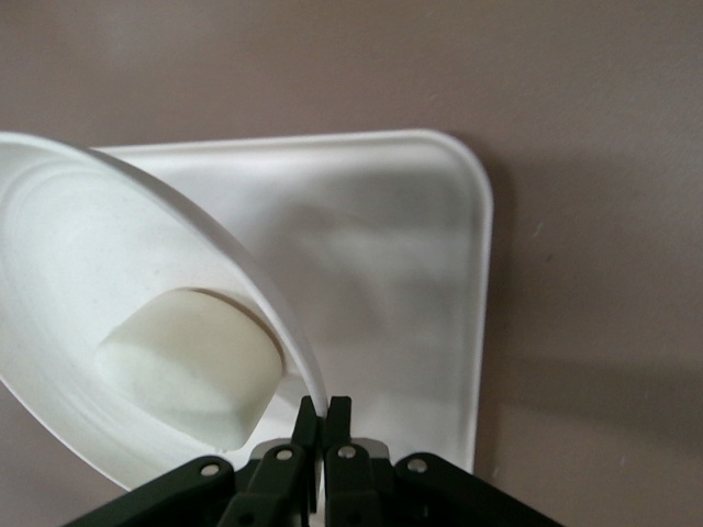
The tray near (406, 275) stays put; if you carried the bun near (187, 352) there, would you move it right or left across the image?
Right
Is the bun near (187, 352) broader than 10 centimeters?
Nope
